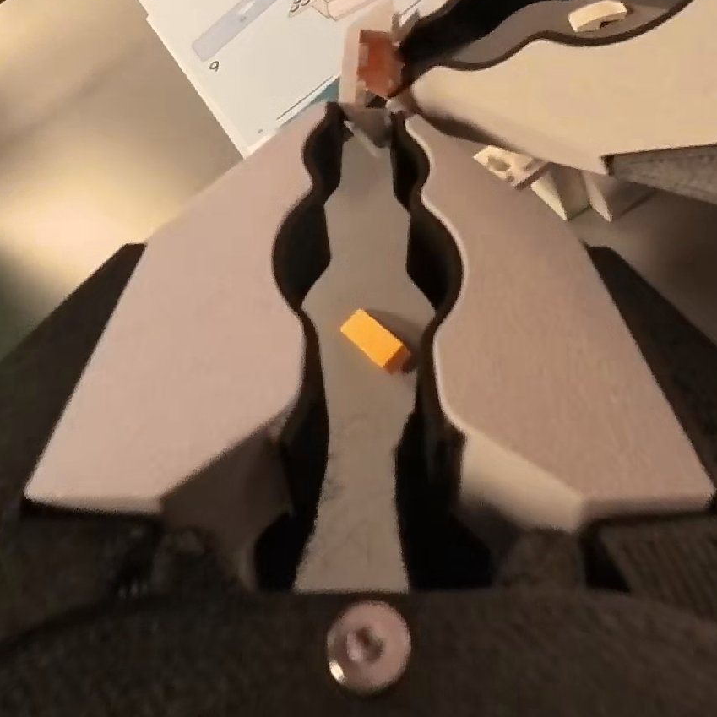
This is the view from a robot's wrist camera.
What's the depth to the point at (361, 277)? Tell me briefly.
Close to 20.3 centimetres.
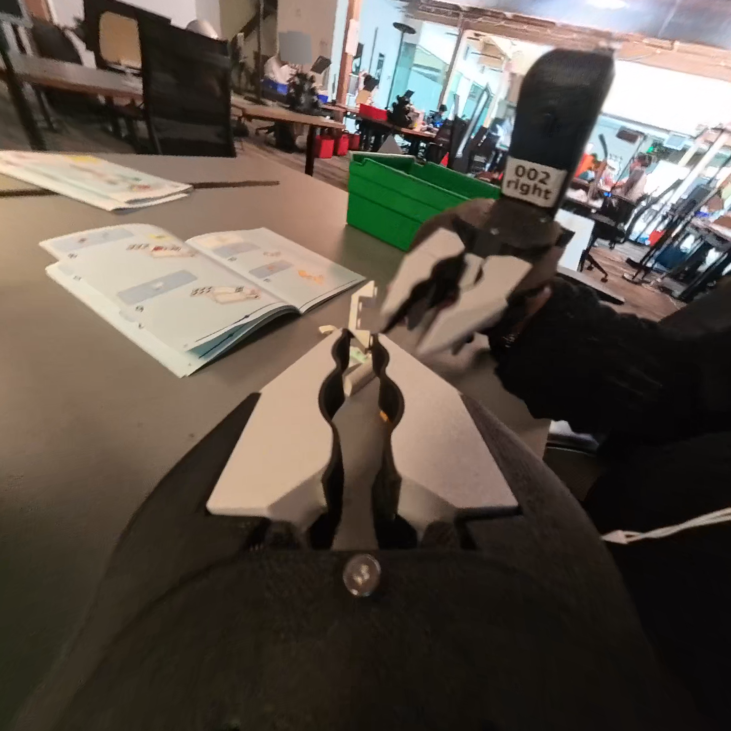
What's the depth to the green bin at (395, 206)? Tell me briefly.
Close to 45.7 centimetres.
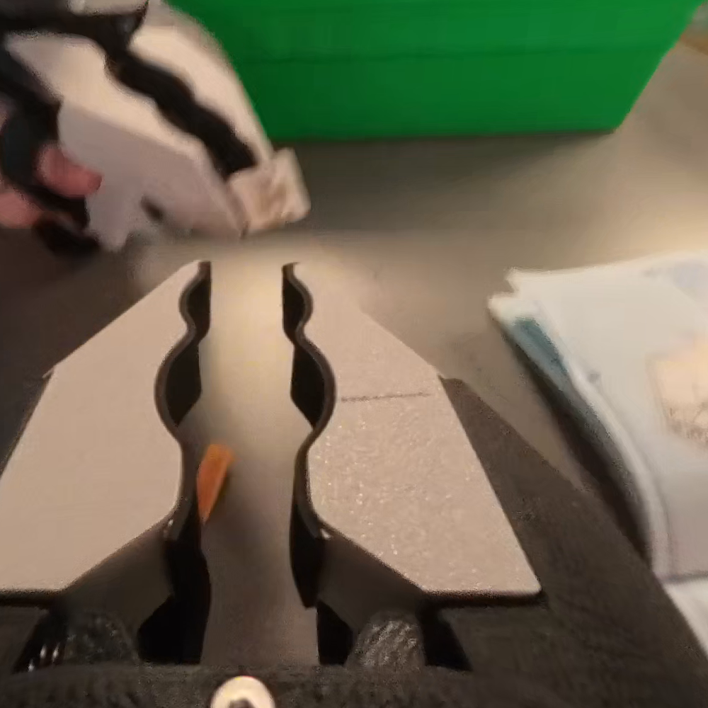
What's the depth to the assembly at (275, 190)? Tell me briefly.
Close to 14.3 centimetres.
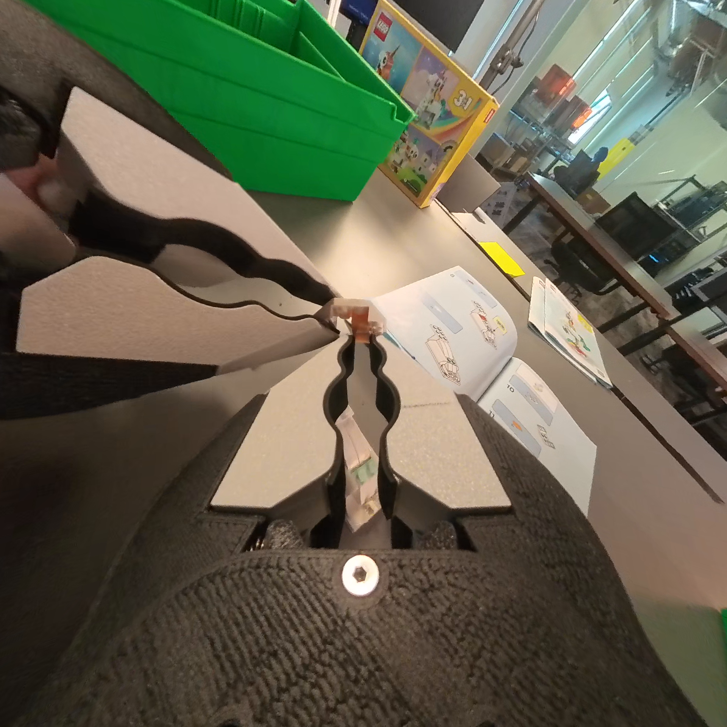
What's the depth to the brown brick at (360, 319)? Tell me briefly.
Close to 13.6 centimetres.
